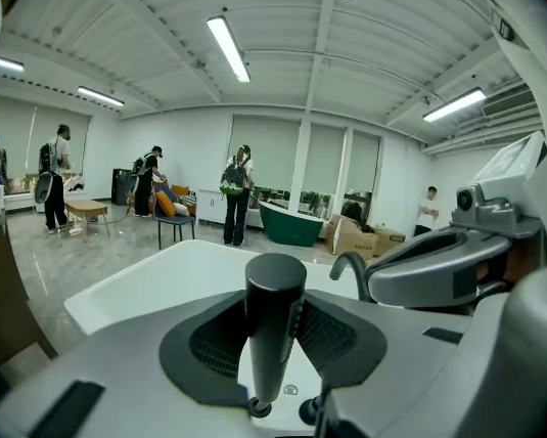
Question: dist the spot at [146, 135] to the spot at [221, 174]?
[A] 12.3 ft [B] 8.6 ft
Answer: B

Question: Which is farther from the spot the photo was taken from, the spot at [347, 92] or the spot at [146, 135]?
[A] the spot at [146, 135] [B] the spot at [347, 92]
Answer: A

Question: How far does the camera sit from the spot at [394, 242]?
[A] 14.8 ft [B] 8.3 ft
Answer: B

Question: Can you tell how far the spot at [221, 174] is from the camera?
[A] 10.5 ft [B] 7.0 ft
Answer: A

Question: Find the distance between the spot at [238, 92] and the camera.
[A] 8.6 ft [B] 4.7 ft
Answer: A

Question: Work out how far the spot at [189, 235] is from the camera's viewpoint.
[A] 13.2 ft [B] 7.5 ft
Answer: B

